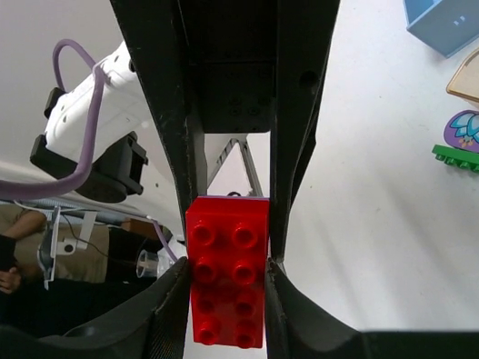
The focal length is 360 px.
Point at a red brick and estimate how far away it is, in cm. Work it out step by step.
Pixel: (228, 284)
Endpoints: (222, 345), (228, 197)
Span in the image = √((228 − 222)² + (345 − 197)²) = 148 px
True span ≈ 6.5 cm
Depth = focal length × true span ÷ span in the image = 360 × 6.5 ÷ 148 = 15.8 cm
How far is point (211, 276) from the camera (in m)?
0.143
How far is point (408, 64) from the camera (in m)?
0.483
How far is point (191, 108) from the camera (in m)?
0.160
